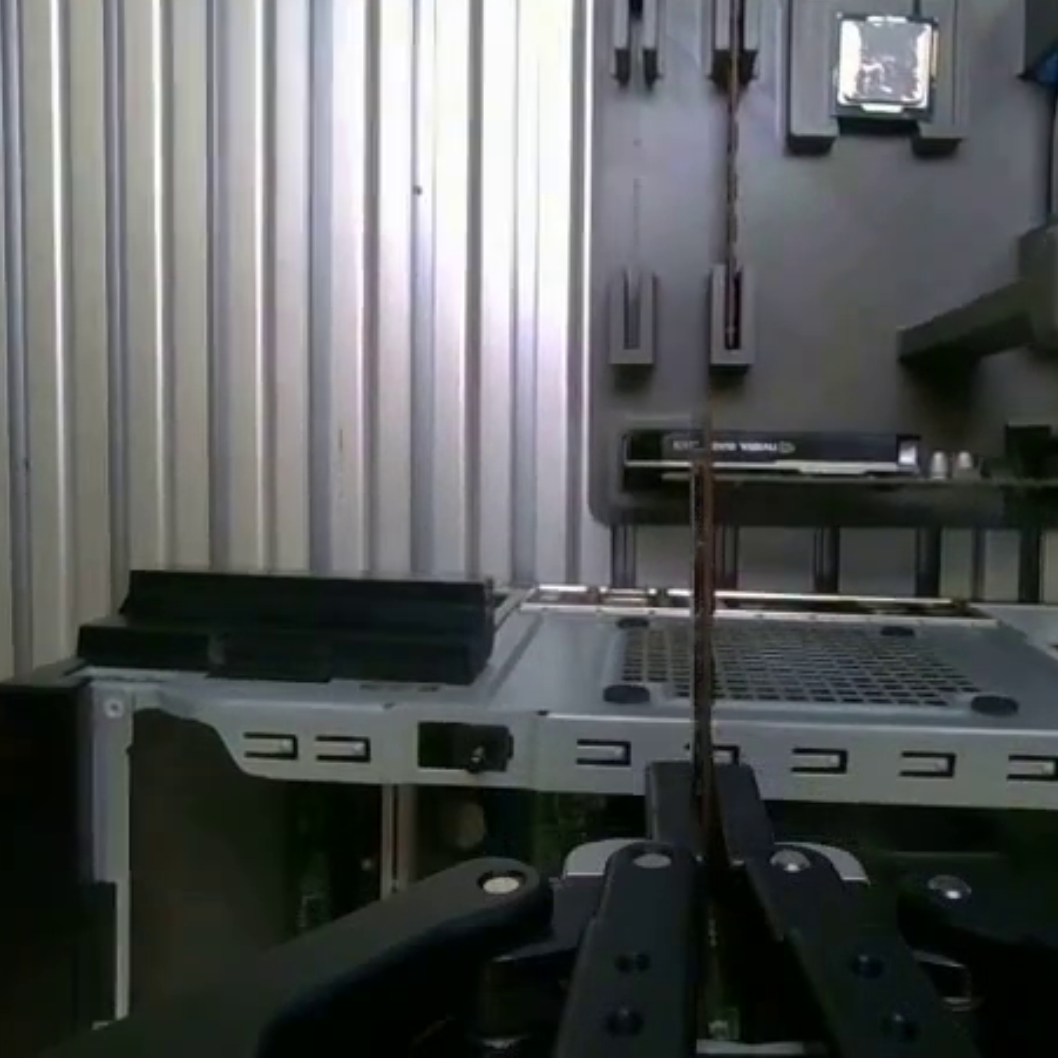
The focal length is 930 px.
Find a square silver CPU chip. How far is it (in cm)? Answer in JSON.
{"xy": [885, 50], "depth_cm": 32.9}
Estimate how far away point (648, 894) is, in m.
0.108
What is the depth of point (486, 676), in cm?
21.7
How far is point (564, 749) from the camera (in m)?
0.189
